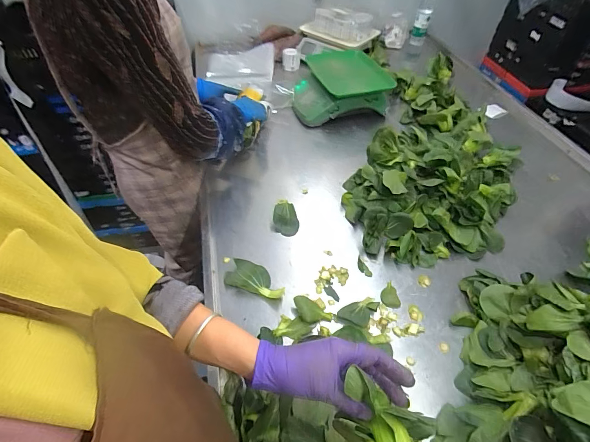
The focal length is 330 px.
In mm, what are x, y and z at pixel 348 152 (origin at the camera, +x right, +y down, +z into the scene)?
(161, -208, 1026)

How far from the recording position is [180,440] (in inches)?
8.27

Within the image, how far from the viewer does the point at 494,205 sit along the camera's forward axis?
0.80 m

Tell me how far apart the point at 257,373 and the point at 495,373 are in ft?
1.40

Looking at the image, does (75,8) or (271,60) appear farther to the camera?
(271,60)

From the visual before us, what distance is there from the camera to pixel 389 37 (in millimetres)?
1503

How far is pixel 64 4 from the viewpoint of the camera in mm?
479

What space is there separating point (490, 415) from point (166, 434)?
48.0 cm

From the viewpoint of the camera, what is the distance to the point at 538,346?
506 millimetres

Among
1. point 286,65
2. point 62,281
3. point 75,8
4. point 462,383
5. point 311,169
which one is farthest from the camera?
point 286,65

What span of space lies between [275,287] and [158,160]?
38.1 centimetres

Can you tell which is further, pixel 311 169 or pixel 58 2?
pixel 311 169

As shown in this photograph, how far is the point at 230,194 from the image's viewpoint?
0.85 metres

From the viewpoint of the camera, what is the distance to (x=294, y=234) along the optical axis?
0.76 metres

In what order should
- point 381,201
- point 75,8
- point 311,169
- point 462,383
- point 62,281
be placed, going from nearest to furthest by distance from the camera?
point 62,281 → point 75,8 → point 462,383 → point 381,201 → point 311,169

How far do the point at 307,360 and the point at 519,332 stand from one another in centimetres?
40.2

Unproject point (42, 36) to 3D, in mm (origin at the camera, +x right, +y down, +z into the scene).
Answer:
(-410, -298, 538)

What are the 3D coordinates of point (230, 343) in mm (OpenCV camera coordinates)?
(-73, 138, 356)

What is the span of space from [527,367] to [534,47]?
1628mm

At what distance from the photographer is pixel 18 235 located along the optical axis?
0.19 meters

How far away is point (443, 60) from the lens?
1322 mm

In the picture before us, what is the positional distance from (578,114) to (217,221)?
1631 mm

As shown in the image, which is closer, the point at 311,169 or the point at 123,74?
the point at 123,74
